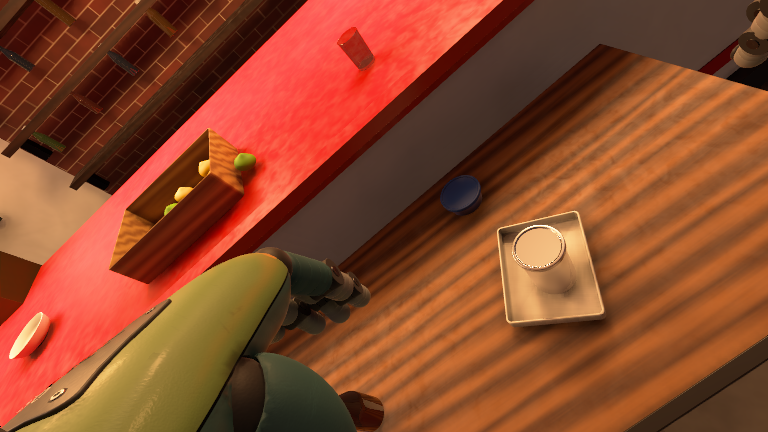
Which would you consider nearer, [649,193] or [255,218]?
[649,193]

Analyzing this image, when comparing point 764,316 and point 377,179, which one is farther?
point 377,179

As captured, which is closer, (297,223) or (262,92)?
(297,223)

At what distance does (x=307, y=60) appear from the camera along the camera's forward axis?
1377 millimetres

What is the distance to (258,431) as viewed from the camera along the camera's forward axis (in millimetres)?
83

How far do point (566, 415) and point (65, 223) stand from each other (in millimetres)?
4129

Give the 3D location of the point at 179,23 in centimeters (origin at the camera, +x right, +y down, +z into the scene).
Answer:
(-144.9, -136.4, 254.4)

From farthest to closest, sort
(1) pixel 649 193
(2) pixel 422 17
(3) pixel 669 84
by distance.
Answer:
(2) pixel 422 17, (3) pixel 669 84, (1) pixel 649 193

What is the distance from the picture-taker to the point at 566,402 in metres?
0.610

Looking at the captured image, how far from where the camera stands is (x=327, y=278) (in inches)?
6.69

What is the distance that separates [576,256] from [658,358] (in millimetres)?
213

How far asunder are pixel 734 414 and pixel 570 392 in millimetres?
907

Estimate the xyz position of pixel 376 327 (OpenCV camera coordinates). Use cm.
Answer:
(-1.9, 28.1, 90.4)

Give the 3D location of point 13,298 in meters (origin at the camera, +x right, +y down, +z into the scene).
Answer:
(-1.938, 0.432, 1.877)

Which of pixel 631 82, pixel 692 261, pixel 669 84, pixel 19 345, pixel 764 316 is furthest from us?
pixel 19 345

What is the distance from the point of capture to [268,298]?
11.1cm

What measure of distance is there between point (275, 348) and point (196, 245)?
39.3 cm

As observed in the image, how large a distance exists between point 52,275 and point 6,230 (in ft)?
6.461

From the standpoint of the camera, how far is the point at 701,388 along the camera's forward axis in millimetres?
520

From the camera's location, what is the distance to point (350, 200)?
1.110 meters

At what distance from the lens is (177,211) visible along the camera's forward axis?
1.029 metres

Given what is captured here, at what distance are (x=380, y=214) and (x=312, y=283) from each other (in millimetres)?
1033

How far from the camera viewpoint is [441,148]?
112.3 centimetres
